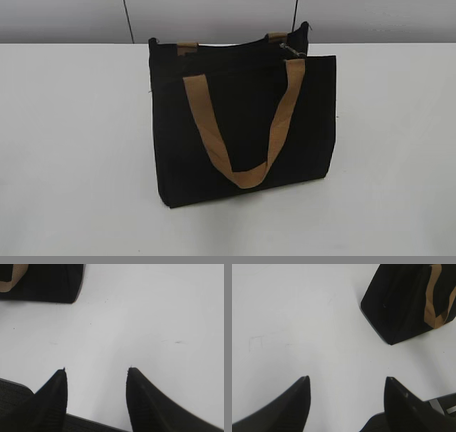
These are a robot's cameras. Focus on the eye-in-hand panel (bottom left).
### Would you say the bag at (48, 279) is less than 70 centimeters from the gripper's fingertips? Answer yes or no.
yes

